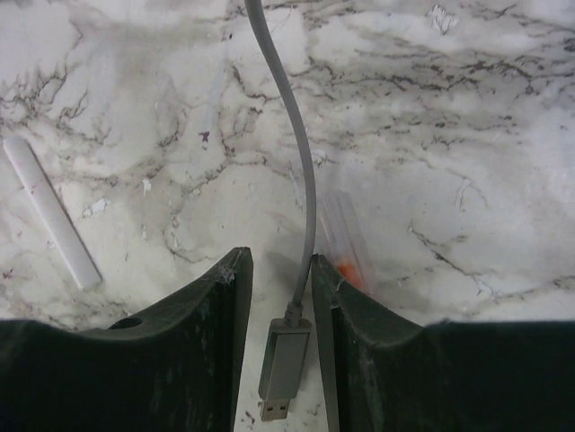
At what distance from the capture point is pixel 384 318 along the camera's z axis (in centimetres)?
8.1

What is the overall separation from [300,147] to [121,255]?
12.6cm

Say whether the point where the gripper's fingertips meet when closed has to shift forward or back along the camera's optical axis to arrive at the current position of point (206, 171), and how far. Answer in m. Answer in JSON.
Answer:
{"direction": "forward", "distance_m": 0.029}

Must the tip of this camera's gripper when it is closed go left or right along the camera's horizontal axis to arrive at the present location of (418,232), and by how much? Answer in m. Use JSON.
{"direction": "right", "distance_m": 0.055}

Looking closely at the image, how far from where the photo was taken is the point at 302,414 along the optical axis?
0.158m

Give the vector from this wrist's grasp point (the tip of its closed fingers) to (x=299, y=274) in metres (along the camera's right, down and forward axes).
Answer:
(0.010, 0.005, 0.006)

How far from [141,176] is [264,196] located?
8.0 cm

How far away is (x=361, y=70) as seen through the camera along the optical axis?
0.143 meters

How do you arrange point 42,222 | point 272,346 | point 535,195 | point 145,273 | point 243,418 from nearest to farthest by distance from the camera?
point 535,195 → point 272,346 → point 243,418 → point 145,273 → point 42,222

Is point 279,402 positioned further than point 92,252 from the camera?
No

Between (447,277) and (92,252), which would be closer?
(447,277)

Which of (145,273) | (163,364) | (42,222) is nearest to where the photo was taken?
(163,364)

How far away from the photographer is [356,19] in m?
0.144

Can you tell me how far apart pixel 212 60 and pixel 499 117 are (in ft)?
0.430

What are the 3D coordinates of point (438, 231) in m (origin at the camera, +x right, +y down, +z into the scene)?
(0.056, 0.005, 0.133)

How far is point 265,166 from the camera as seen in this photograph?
6.43 inches

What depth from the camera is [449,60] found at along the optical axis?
13.0 centimetres

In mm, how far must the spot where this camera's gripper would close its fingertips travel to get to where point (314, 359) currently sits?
46

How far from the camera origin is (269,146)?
16.2 centimetres

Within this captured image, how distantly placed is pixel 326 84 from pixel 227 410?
13.1cm

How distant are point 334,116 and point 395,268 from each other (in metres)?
0.068

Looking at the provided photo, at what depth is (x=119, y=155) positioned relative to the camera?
0.204 metres

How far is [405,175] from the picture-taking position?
0.450 ft

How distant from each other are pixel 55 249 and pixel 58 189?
40 millimetres

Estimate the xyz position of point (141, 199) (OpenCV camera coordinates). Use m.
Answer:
(-0.084, -0.011, 0.197)

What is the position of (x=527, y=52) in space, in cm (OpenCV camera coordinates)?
(8.1, -5.7, 11.9)

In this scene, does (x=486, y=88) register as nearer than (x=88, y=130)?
Yes
